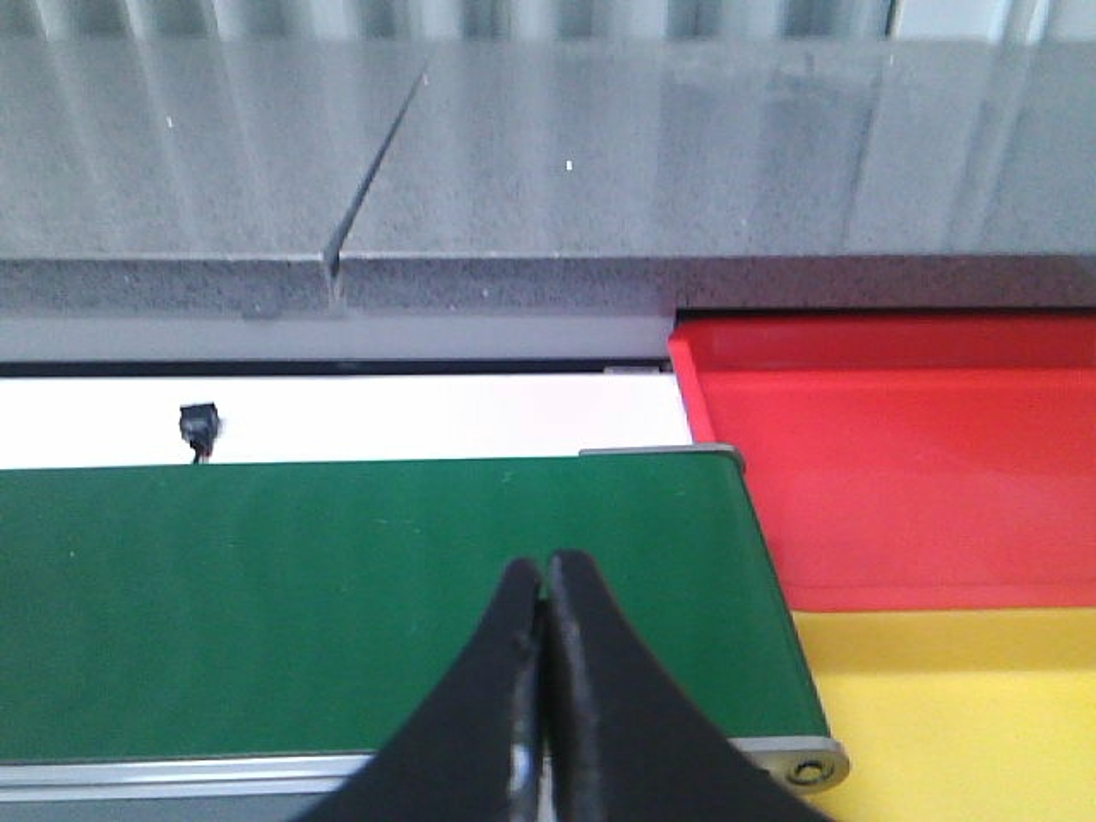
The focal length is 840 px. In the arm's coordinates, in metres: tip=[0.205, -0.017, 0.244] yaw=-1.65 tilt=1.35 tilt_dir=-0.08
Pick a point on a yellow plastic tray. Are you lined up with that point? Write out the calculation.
Yellow plastic tray: pixel (959, 721)
Going straight down, the gripper lands: below the picture
Offset right in the picture ≈ 0.172 m
Offset up in the picture ≈ 0.147 m
Picture right, in the arm's axes = (cos(yaw), sin(yaw)) = (cos(-1.65), sin(-1.65)) = (-0.079, -0.997)
Picture up, in the arm's axes = (-sin(yaw), cos(yaw)) = (0.997, -0.079)
Move = offset right * picture right + offset up * picture up = 0.172 * (-0.079, -0.997) + 0.147 * (0.997, -0.079) = (0.133, -0.183) m
Goal = tip + move = (0.205, -0.017) + (0.133, -0.183) = (0.338, -0.200) m
Length of the move = sqrt(0.133^2 + (-0.183)^2) = 0.226 m
Lined up (within 0.02 m)? 0.226 >= 0.02, so no
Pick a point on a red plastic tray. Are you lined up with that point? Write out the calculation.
Red plastic tray: pixel (891, 452)
Going straight down, the gripper lands: below the picture
Offset right in the picture ≈ 0.203 m
Offset up in the picture ≈ 0.327 m
Picture right, in the arm's axes = (cos(yaw), sin(yaw)) = (cos(-1.65), sin(-1.65)) = (-0.079, -0.997)
Picture up, in the arm's axes = (-sin(yaw), cos(yaw)) = (0.997, -0.079)
Move = offset right * picture right + offset up * picture up = 0.203 * (-0.079, -0.997) + 0.327 * (0.997, -0.079) = (0.310, -0.228) m
Goal = tip + move = (0.205, -0.017) + (0.310, -0.228) = (0.515, -0.245) m
Length of the move = sqrt(0.310^2 + (-0.228)^2) = 0.385 m
Lined up (within 0.02 m)? 0.385 >= 0.02, so no
